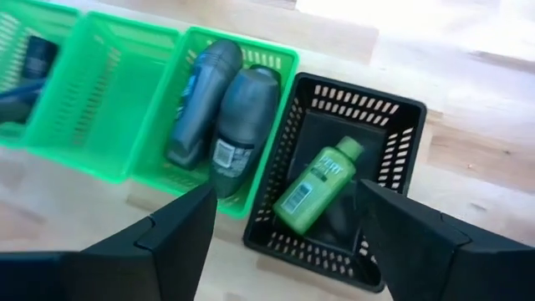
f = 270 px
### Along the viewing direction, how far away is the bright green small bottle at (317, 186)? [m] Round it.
0.24 metres

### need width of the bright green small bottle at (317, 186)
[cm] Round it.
4 centimetres

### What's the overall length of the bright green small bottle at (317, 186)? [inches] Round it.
4 inches

